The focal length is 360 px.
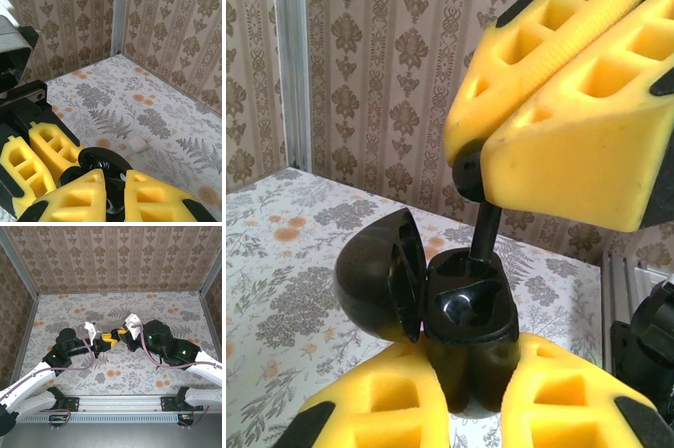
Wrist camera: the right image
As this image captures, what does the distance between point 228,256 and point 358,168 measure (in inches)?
14.75

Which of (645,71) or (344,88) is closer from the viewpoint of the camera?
(645,71)

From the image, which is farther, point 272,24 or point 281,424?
point 272,24

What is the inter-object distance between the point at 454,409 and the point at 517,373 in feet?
0.070

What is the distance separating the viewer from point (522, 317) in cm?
54.0

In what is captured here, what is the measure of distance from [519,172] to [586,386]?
0.142 ft

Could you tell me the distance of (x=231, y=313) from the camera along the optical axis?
1.536 ft

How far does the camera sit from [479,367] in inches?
2.81

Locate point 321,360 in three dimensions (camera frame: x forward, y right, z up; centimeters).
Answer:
(43.0, -15.0, -16.0)

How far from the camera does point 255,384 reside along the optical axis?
1.292ft

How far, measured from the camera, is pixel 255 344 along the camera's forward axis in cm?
43.5

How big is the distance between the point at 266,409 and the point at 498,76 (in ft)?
1.357

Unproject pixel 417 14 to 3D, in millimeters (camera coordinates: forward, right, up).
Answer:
(661, -58, 381)

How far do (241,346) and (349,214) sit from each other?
32.2cm

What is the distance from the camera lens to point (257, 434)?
353mm

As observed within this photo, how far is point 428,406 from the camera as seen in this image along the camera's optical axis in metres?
0.061

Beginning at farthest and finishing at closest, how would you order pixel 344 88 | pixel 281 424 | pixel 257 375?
pixel 344 88 > pixel 257 375 > pixel 281 424

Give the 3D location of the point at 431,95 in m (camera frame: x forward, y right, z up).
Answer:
(0.719, -0.035, 0.253)

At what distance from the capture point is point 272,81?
2.516 ft

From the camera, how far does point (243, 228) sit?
62.0 centimetres

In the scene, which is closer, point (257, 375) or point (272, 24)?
point (257, 375)

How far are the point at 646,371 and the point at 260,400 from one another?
0.437 m

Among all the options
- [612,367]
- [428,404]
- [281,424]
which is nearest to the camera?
[428,404]
